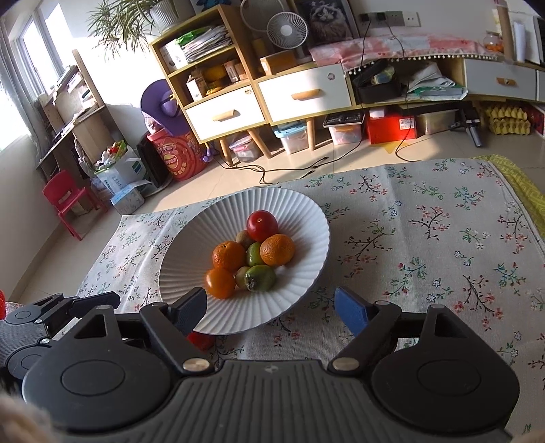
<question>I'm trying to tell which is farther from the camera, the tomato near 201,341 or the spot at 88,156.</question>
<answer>the spot at 88,156</answer>
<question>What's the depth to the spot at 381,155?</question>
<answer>around 93.5 centimeters</answer>
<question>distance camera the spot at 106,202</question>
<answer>around 161.3 centimeters</answer>
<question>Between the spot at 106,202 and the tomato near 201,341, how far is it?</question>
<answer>around 183.7 centimeters</answer>
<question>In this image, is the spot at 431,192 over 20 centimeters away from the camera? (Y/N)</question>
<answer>Y</answer>
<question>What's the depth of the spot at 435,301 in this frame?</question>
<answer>around 18.5 centimeters</answer>
